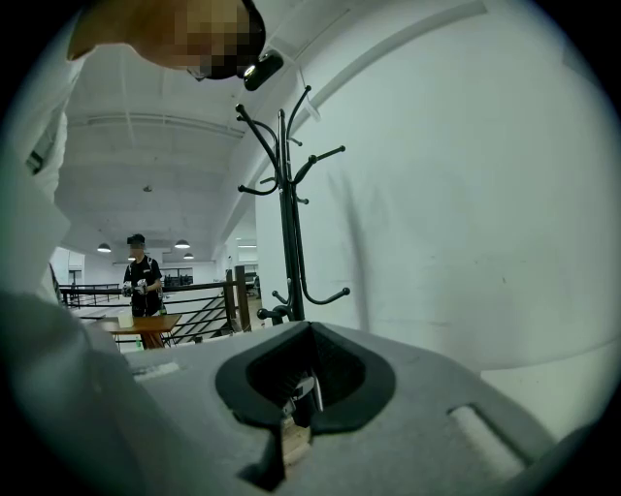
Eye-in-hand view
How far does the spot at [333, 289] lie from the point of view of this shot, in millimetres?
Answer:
675 millimetres or so.
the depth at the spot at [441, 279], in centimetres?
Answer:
Approximately 34.3 centimetres.
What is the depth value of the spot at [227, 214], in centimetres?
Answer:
About 279.2 centimetres.
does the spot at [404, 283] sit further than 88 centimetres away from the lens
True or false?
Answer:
false
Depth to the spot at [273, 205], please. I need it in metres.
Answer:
It's roughly 1.194 metres from the lens.
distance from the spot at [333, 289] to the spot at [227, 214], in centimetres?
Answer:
Roughly 295.3 centimetres.
